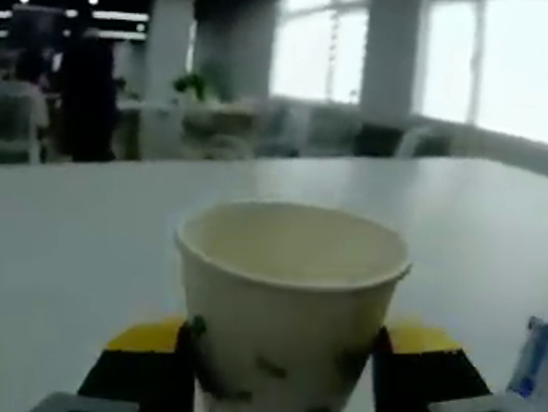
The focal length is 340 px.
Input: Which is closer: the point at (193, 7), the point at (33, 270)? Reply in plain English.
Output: The nearer one is the point at (33, 270).
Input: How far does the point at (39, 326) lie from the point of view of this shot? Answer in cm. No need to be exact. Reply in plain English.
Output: Depth: 23 cm.
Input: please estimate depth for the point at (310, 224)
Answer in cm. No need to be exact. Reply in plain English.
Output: I'd say 12 cm.
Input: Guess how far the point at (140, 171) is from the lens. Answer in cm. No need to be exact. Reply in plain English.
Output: 75 cm.
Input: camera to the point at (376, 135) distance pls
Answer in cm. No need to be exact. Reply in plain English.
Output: It's 251 cm away.
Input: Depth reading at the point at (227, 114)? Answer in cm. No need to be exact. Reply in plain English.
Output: The point at (227, 114) sits about 313 cm away.
